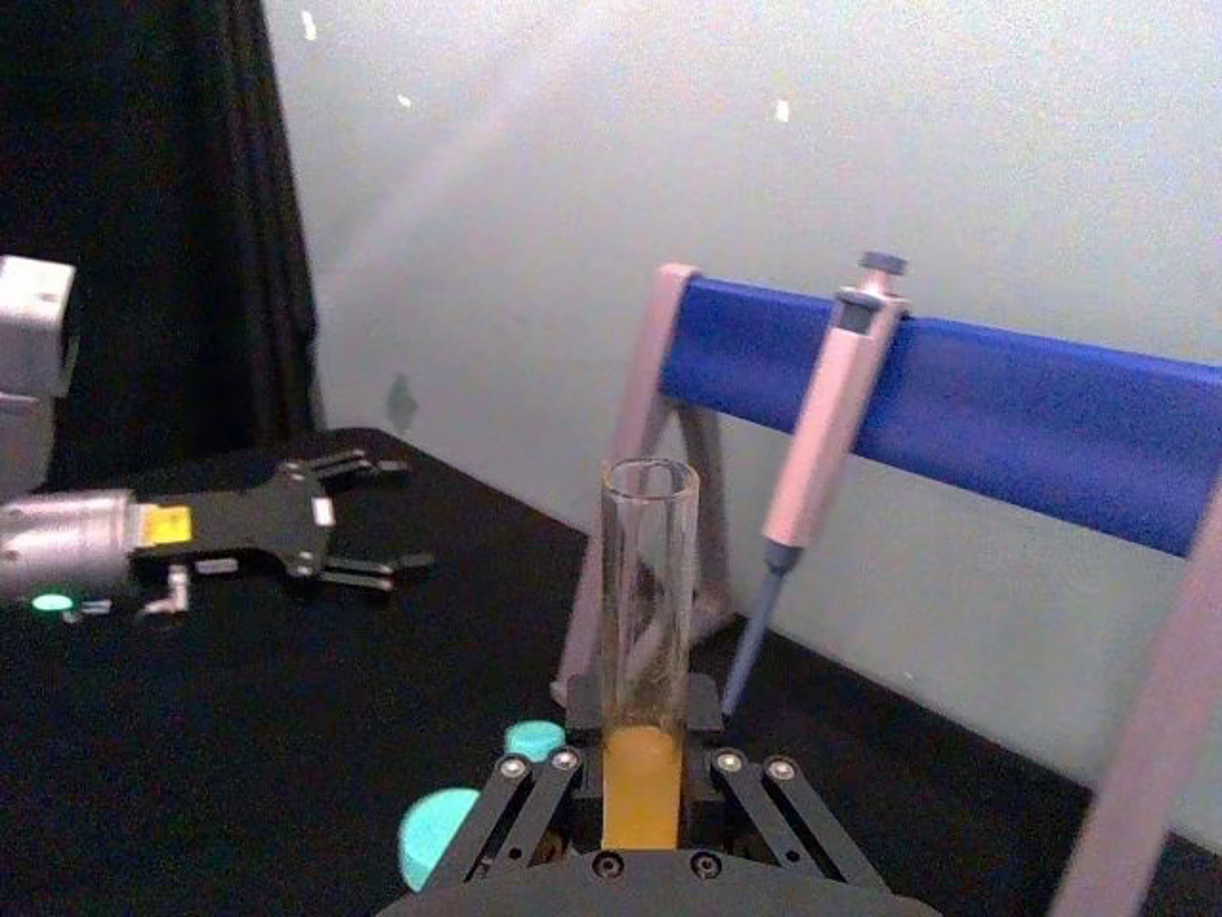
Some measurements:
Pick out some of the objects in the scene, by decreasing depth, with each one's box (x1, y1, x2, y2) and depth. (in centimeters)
1. teal round cap: [504, 720, 565, 762], 27.8 cm
2. teal round cap: [399, 787, 479, 892], 24.3 cm

